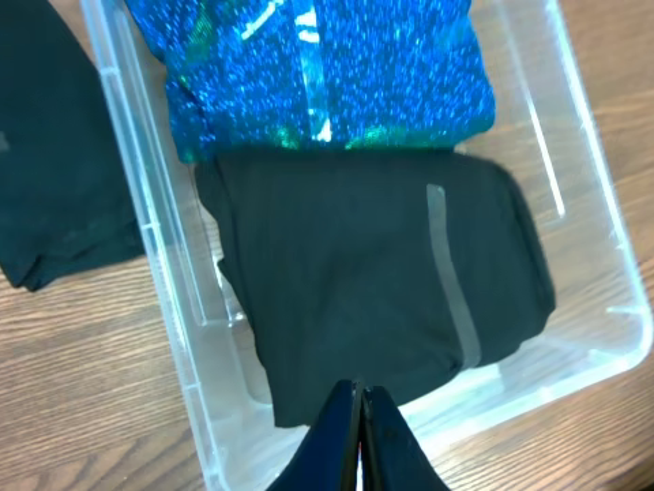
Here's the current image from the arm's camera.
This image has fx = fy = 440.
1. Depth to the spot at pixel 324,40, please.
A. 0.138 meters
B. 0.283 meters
B
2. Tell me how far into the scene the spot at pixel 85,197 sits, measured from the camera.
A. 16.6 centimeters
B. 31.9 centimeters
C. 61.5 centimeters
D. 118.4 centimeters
B
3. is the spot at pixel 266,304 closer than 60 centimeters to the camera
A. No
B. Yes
B
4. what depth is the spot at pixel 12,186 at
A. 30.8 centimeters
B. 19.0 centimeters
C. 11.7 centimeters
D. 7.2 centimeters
A
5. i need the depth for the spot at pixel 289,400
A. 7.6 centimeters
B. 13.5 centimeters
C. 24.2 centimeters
C
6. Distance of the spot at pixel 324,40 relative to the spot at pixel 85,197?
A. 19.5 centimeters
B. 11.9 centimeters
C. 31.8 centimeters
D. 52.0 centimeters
A
